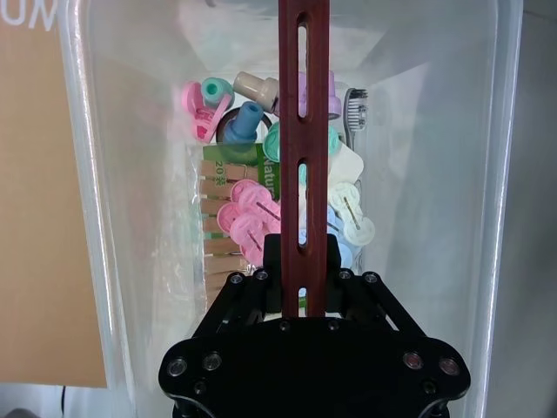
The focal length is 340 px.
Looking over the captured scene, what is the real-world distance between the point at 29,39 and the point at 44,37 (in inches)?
0.72

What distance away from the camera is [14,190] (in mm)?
438

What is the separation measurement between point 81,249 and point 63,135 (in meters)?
0.15

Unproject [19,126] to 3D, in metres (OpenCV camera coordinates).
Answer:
(-0.323, -0.104, 0.424)

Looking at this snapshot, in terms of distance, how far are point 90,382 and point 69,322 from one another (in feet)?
0.32

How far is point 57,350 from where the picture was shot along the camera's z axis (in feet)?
1.58

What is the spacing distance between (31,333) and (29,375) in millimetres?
66

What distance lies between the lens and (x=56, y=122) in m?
0.43

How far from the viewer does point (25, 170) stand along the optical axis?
0.43 meters

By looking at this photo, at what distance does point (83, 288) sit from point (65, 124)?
8.77 inches

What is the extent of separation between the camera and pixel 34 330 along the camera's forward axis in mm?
475

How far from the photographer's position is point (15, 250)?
0.45 m

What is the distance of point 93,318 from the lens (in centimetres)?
48.1

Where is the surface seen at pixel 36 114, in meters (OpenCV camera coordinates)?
(-0.300, -0.119, 0.423)

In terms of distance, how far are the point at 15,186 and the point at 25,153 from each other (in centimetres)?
4.6

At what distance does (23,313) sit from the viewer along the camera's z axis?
46.9 centimetres

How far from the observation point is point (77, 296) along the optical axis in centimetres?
47.3

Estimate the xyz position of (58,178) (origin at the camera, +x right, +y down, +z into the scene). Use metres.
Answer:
(-0.284, -0.040, 0.441)
